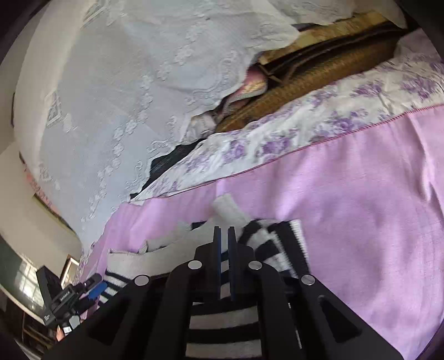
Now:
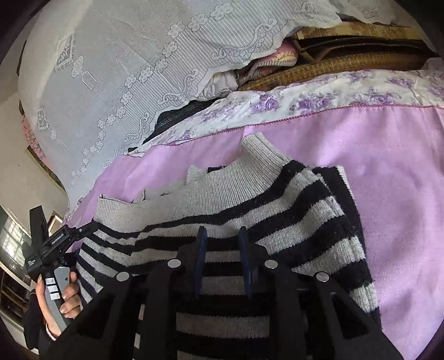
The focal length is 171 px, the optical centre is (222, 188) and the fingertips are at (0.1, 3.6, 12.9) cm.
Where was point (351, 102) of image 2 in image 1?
[311, 138]
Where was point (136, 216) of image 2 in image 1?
[143, 267]
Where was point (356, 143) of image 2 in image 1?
[315, 185]
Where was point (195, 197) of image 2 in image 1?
[184, 251]
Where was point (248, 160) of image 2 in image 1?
[218, 220]
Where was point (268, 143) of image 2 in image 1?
[233, 205]
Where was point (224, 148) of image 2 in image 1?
[203, 202]
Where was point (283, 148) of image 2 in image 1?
[248, 200]
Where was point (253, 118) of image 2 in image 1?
[225, 169]
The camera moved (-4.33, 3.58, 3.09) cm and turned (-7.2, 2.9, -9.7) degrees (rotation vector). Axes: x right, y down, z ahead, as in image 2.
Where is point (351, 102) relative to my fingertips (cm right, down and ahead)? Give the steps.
Same point in image 1: (311, 138)
Lens distortion: too large to triangulate
Depth ~ 13.1 cm
Right of the camera ~ 14.3 cm
Down from the camera ~ -9.6 cm
Offset = (right, down, depth) - fingertips = (14.3, -9.6, 13.1) - (0.1, 3.6, 12.9) = (14.2, -13.2, 0.2) cm
Is that point where the fingertips would close? no
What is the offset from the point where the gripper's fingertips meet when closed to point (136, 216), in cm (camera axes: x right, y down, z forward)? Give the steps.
Same point in image 1: (143, 267)
Lens distortion: too large to triangulate
Depth ~ 23.2 cm
Right of the camera ~ -13.1 cm
Down from the camera ~ 4.3 cm
Offset = (right, down, depth) - fingertips = (-13.1, 4.3, 23.2) - (0.1, 3.6, 12.9) = (-13.2, 0.7, 10.3) cm
Is that point where the fingertips would close? no
